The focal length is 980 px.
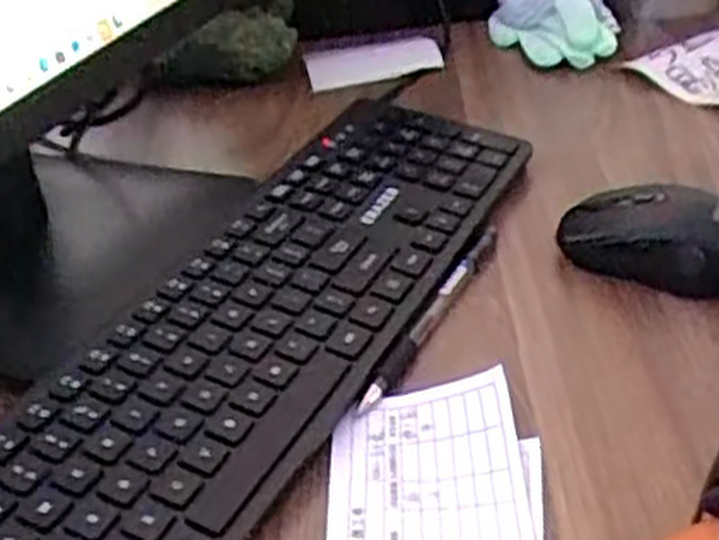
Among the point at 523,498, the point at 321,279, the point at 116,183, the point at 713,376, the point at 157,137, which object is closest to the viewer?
the point at 523,498

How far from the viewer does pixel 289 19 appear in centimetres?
77.0

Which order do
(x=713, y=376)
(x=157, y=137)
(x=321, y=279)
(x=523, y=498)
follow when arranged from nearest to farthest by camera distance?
(x=523, y=498) < (x=713, y=376) < (x=321, y=279) < (x=157, y=137)

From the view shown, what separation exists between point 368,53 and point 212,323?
385 millimetres

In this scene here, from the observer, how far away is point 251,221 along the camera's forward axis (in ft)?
1.755

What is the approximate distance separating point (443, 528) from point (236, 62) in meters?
0.467

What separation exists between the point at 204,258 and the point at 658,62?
0.391 meters

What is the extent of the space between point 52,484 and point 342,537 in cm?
11.5

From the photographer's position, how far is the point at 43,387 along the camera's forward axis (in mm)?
429

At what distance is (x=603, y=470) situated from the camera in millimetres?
400

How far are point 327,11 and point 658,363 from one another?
1.329 ft

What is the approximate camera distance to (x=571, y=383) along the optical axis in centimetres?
44.5

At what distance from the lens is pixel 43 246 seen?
21.60 inches

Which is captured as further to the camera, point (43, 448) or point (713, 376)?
point (713, 376)

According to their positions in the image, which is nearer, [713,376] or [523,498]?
[523,498]

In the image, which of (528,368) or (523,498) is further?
(528,368)

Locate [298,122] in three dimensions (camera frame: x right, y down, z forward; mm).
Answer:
(-46, -111, 732)

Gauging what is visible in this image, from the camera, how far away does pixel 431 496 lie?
39.2 cm

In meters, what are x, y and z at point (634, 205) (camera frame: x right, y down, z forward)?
(0.142, -0.033, 0.510)

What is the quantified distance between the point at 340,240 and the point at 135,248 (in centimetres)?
12.7

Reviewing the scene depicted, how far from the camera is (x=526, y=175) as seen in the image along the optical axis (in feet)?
1.930

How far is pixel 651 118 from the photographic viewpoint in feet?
2.099

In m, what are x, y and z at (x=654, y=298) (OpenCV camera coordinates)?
(0.148, 0.014, 0.494)
